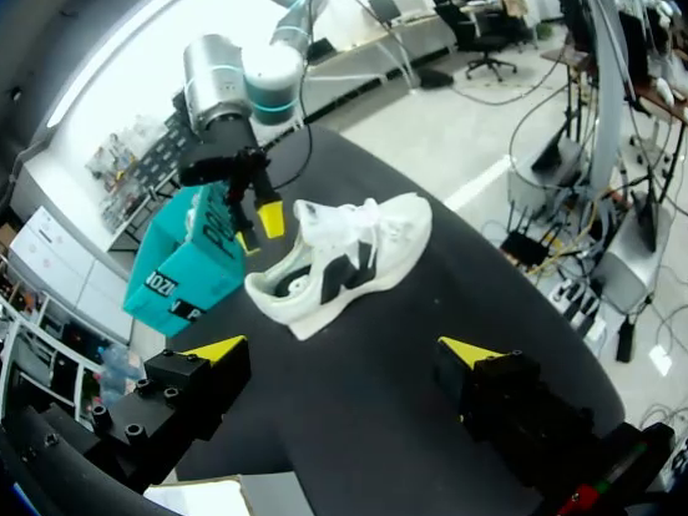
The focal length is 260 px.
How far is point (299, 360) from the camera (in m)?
0.360
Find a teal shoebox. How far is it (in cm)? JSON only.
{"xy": [183, 274], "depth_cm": 45.2}
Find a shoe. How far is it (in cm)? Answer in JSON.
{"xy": [352, 252], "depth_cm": 33.7}
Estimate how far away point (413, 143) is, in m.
1.964
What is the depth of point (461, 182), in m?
1.483
